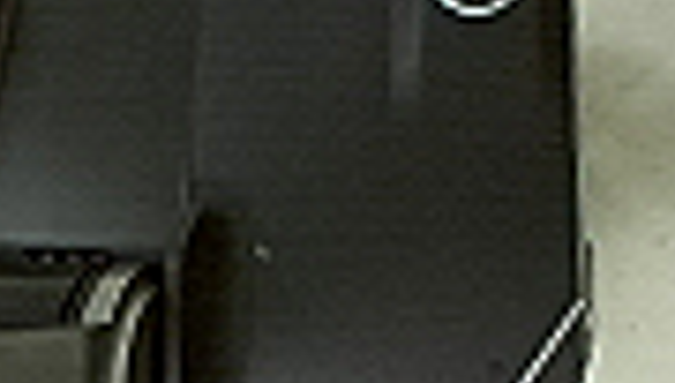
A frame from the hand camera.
Depth comparison of the point at column 176, row 289 and the point at column 663, row 183: the farther is the point at column 663, row 183.
The range from the camera to the point at column 146, row 364 is 35.0 centimeters.
The distance between the camera and the point at column 476, row 244 comes out to 39.2 centimeters.
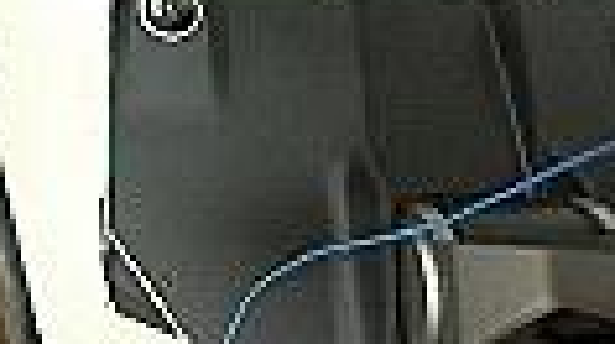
Depth comparison of the point at column 257, row 2 and the point at column 284, row 325: the farther is the point at column 257, row 2.
The range from the camera to the point at column 231, row 205 is 40.3 centimeters.
The distance between the camera and the point at column 346, row 190 comes out to 41.0 centimeters.
